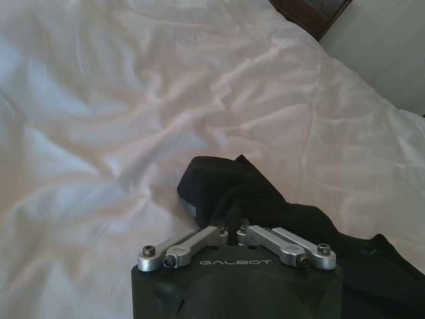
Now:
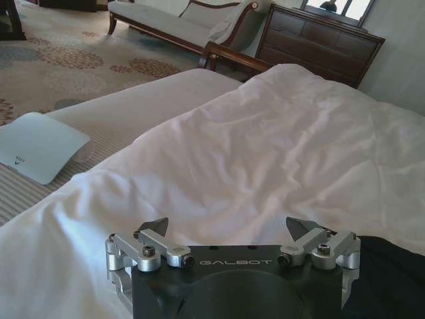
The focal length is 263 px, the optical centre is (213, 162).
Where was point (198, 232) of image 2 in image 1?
[68, 133]
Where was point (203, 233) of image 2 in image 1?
[75, 136]
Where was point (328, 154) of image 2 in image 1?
[267, 87]
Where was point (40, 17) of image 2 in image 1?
out of view
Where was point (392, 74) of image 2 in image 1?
[350, 38]
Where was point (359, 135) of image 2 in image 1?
[304, 78]
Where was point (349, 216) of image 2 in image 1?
[270, 152]
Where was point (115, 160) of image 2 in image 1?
out of view
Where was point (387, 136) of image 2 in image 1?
[330, 87]
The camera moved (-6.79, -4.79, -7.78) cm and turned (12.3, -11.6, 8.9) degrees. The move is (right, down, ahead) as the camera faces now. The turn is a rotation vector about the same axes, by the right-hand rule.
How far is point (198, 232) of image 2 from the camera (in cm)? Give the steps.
In image 1: (68, 133)
Lens distortion: small
Corrected for the turn = (68, 133) rotated by (-12.3, 11.6, -8.9) degrees = (132, 207)
Parallax in x = 132 - 198 = -66 px
Pixels from centre = 132 - 213 = -81 px
Depth = (focal length * move right - pixels from centre * move ahead) / parallax = (263 * (-6.79) - (-81) * (-7.78)) / (-66) = (-1785.77 - 630.18) / (-66) = -2415.95 / (-66) = 36.6 cm
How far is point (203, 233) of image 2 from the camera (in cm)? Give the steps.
In image 1: (75, 136)
Lens distortion: small
Corrected for the turn = (75, 136) rotated by (-12.3, 11.6, -8.9) degrees = (138, 209)
Parallax in x = 138 - 203 = -65 px
Pixels from centre = 138 - 213 = -75 px
Depth = (focal length * move right - pixels from centre * move ahead) / parallax = (263 * (-6.79) - (-75) * (-7.78)) / (-65) = (-1785.77 - 583.5) / (-65) = -2369.27 / (-65) = 36.5 cm
